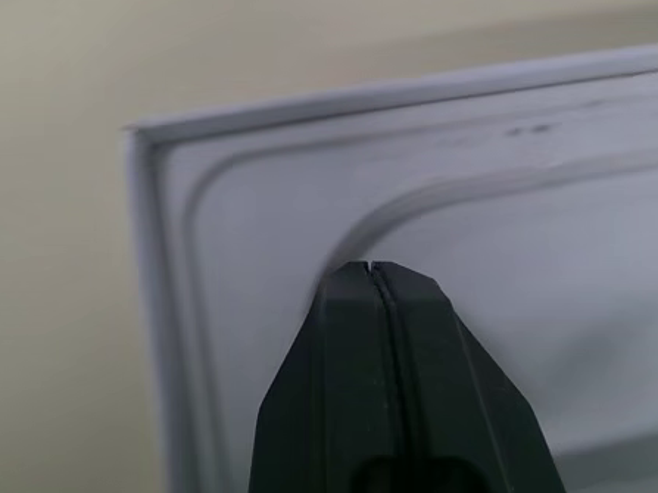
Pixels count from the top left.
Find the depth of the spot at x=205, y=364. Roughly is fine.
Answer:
91 mm
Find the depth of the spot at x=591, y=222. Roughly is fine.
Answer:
105 mm
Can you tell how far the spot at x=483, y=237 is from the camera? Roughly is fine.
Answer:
103 mm
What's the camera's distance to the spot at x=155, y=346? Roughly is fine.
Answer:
91 mm
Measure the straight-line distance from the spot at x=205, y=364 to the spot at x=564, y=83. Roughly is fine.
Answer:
82 mm
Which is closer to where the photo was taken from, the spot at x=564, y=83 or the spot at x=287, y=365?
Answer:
The spot at x=287, y=365
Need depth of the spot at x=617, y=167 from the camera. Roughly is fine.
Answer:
107 mm
